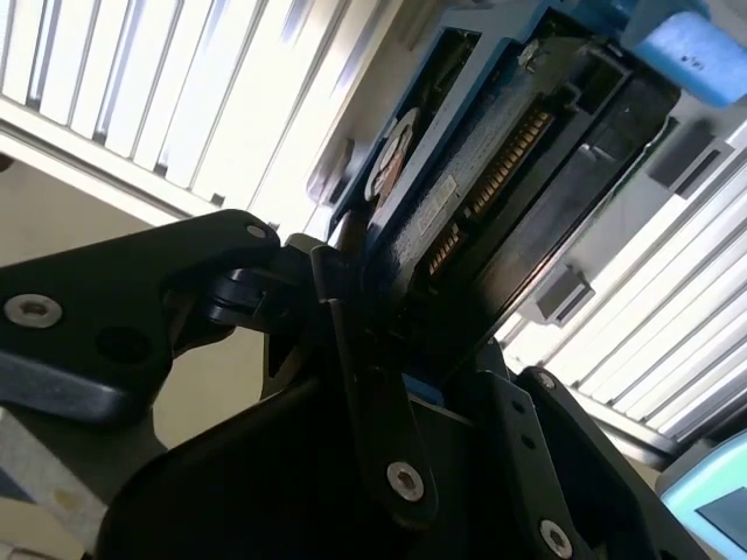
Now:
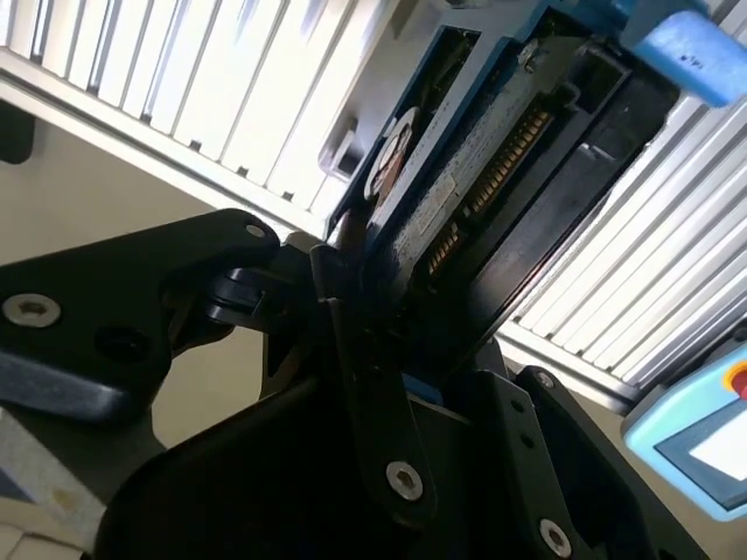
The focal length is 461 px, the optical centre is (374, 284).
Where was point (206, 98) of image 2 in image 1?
[172, 115]
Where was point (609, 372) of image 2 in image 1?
[643, 424]
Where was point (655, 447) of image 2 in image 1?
[696, 510]
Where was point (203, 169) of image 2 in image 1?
[170, 198]
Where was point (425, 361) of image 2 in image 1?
moved
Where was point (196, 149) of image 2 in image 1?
[162, 175]
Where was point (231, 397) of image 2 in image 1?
[230, 408]
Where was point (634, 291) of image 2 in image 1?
[676, 336]
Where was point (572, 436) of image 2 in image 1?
on the gripper
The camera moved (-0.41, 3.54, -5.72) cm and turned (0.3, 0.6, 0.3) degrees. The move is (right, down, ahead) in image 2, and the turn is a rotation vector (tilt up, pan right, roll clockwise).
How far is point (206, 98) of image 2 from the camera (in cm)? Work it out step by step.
Match in image 1: (172, 115)
Lens distortion: small
With the camera's turn undone = (172, 115) rotated by (-0.3, -0.6, -0.3) degrees = (166, 118)
Shift in x = 166 - 206 = -40 px
Pixels from centre = 166 - 374 = -208 px
Depth = (focal length * move right - pixels from centre * move ahead) / shift = (461 * (-0.41) - (-208) * (-5.72)) / (-40) = (-189.01 - 1189.76) / (-40) = -1378.77 / (-40) = 34.5 cm
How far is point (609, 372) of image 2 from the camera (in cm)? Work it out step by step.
Match in image 1: (643, 424)
Lens distortion: small
With the camera's turn undone = (643, 424) rotated by (-0.3, -0.6, -0.3) degrees = (638, 424)
Shift in y = 424 - 372 = 52 px
Pixels from centre = 424 - 284 = 140 px
Depth = (focal length * move down - pixels from centre * move ahead) / shift = (461 * 3.54 - 140 * (-5.72)) / 52 = (1631.94 - (-800.8)) / 52 = 2432.74 / 52 = 46.8 cm
